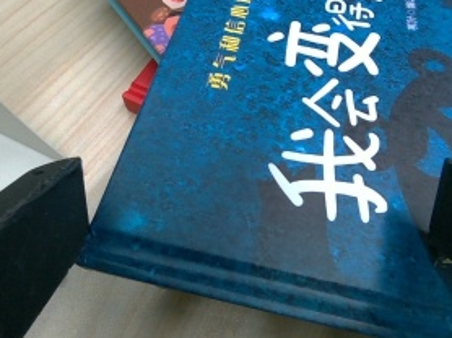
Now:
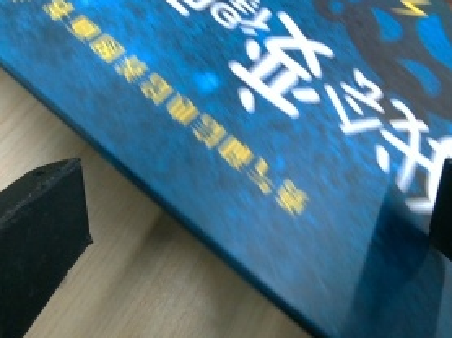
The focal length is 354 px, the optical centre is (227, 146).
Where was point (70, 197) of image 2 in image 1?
on the gripper
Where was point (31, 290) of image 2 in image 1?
on the gripper
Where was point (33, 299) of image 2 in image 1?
on the gripper
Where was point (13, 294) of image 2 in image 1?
on the gripper
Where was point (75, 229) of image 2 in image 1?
on the gripper
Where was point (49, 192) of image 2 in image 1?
on the gripper
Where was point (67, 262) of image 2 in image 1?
on the gripper
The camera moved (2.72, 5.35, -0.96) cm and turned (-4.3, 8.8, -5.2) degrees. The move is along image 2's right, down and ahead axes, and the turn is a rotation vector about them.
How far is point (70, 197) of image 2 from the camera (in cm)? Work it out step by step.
Match in image 1: it moves with the camera, so can't triangulate
Depth by eye ≈ 7.5 cm
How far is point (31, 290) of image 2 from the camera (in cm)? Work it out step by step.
Match in image 1: it moves with the camera, so can't triangulate
Depth by eye ≈ 6.3 cm
